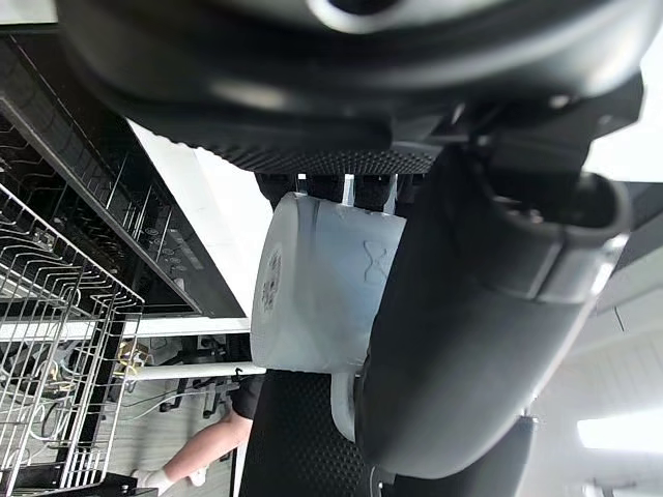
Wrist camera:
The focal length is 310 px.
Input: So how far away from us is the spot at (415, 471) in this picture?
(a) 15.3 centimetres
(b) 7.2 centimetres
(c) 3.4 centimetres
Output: (b) 7.2 centimetres
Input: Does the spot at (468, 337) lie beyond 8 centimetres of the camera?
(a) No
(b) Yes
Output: (a) No
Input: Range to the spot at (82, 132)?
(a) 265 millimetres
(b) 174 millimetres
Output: (a) 265 millimetres
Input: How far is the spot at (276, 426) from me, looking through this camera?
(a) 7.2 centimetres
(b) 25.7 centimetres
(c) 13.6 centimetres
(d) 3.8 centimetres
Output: (c) 13.6 centimetres
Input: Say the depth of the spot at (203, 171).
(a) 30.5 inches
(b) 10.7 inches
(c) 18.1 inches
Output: (b) 10.7 inches
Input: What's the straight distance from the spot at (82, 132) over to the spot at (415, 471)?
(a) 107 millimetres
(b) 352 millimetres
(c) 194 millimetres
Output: (b) 352 millimetres
